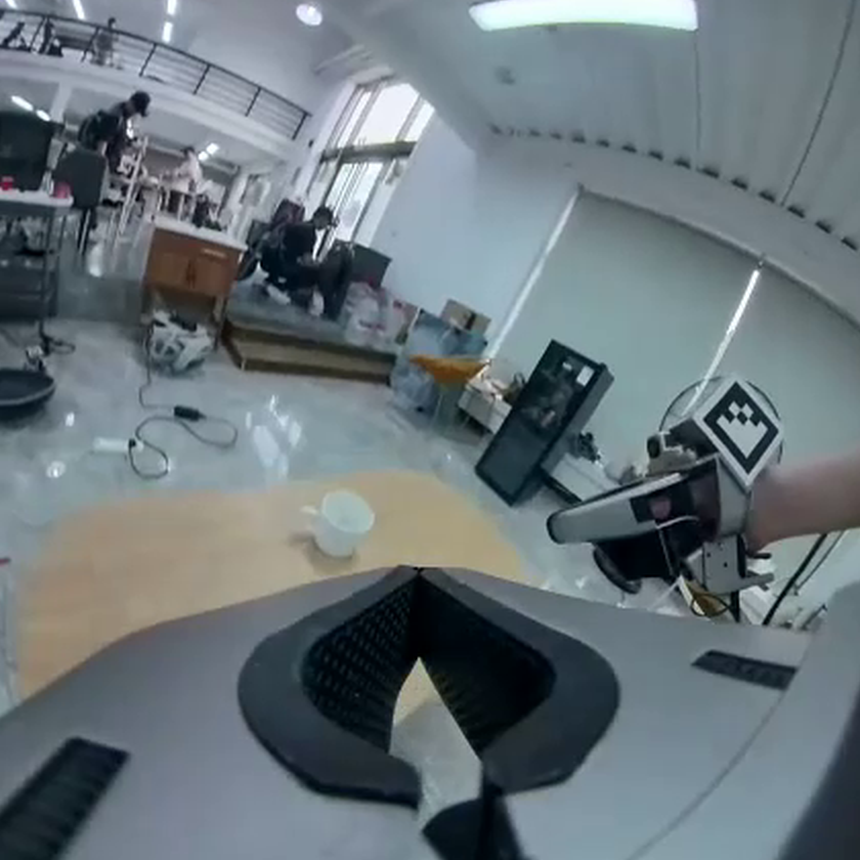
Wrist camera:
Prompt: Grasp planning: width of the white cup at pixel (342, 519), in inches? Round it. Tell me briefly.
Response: To fit around the white cup at pixel (342, 519), the fingers should spread 5 in.

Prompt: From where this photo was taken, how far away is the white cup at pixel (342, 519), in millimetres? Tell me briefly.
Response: In this image, the depth of the white cup at pixel (342, 519) is roughly 566 mm.

